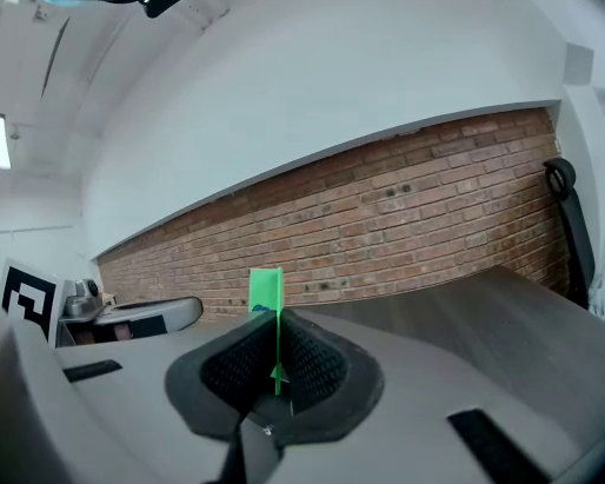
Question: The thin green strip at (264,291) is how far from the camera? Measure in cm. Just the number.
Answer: 12

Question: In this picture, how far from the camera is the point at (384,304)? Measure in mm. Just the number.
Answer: 711

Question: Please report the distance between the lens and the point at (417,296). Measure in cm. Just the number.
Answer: 68

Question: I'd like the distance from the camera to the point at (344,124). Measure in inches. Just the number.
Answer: 23

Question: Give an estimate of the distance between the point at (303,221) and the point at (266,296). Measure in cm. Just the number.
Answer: 74

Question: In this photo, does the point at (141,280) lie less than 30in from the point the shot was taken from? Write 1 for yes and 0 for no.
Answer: 0

